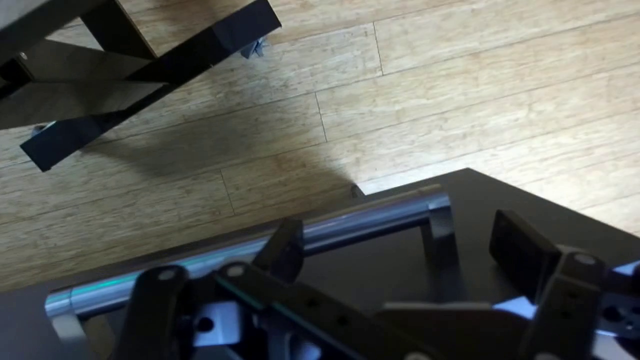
closest to cam between the floorboards at pixel (425, 100) and the dark stand at pixel (189, 61)?
the dark stand
Which is nearer to us in this shot, the spot at pixel (194, 313) or the spot at pixel (282, 145)?
the spot at pixel (194, 313)
the depth at the spot at pixel (91, 209)?
about 983 mm
